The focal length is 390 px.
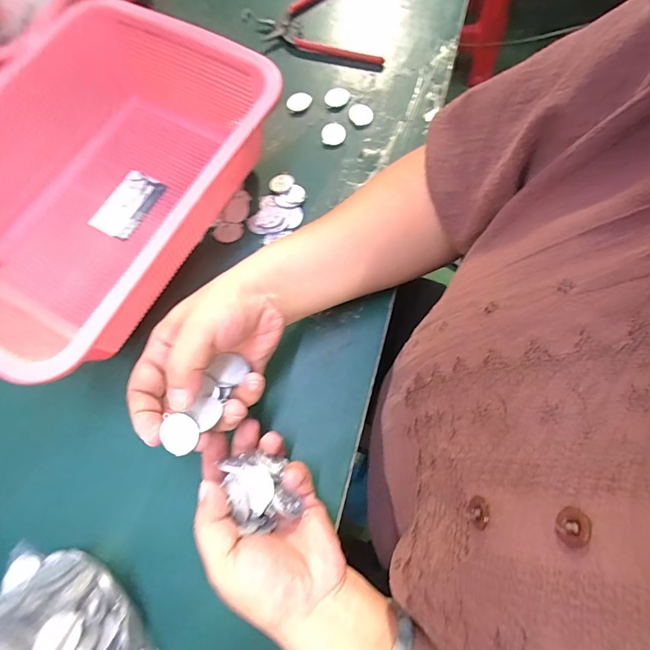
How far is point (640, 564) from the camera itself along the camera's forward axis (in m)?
0.126

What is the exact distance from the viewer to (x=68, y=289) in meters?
0.352

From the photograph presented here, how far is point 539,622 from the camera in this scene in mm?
140

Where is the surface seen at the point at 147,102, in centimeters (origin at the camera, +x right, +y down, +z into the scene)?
(-17.8, -22.3, 39.5)

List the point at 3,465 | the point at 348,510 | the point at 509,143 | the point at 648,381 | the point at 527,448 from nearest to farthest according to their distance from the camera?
1. the point at 648,381
2. the point at 527,448
3. the point at 509,143
4. the point at 3,465
5. the point at 348,510

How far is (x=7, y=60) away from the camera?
1.188 feet

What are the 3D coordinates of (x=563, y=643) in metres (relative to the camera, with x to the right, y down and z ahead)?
(0.080, 0.107, 0.133)

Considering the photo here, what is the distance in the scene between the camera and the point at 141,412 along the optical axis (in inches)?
9.69

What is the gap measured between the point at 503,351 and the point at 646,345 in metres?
0.051

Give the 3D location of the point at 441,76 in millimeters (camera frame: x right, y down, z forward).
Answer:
(127, -270, 427)

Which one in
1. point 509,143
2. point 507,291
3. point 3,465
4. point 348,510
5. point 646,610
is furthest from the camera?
point 348,510

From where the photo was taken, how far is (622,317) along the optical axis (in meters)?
0.151

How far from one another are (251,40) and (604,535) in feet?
1.763

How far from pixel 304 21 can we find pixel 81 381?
1.461 feet

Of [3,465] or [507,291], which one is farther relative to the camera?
[3,465]

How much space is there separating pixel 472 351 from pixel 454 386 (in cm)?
2.0

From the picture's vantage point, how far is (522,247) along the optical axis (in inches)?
7.70

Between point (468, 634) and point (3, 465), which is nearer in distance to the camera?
point (468, 634)

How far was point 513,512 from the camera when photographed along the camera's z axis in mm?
157

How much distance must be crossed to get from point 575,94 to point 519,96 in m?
0.050

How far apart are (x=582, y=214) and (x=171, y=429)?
0.805 ft

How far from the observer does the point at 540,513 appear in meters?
0.151

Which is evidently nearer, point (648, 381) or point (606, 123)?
point (648, 381)
